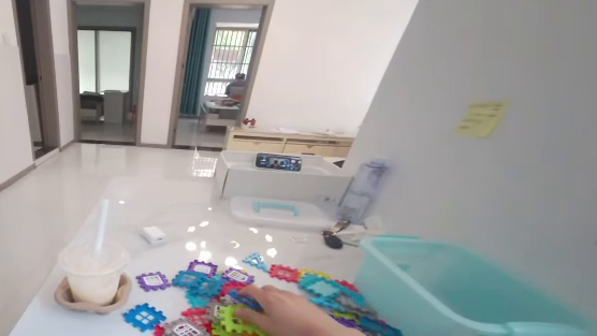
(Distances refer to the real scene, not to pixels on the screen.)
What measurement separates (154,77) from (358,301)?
402.4 cm

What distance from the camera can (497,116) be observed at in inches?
29.89

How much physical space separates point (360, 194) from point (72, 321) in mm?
771

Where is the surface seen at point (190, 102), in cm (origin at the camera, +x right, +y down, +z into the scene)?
(-232.9, -203.7, 772.9)

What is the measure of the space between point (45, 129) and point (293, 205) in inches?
156.89

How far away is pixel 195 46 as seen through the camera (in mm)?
6847

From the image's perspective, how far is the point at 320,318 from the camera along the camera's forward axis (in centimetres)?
41.2

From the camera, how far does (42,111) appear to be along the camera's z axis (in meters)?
3.40

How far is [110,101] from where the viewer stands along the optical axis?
6187mm

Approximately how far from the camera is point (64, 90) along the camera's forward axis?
3.47 meters

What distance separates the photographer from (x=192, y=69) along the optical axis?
6.71m

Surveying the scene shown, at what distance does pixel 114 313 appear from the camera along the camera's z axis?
415 mm

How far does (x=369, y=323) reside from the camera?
54.5cm

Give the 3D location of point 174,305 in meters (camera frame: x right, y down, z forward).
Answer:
(-0.174, 0.284, 0.474)

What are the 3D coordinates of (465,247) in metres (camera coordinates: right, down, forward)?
(0.249, 0.176, 0.690)
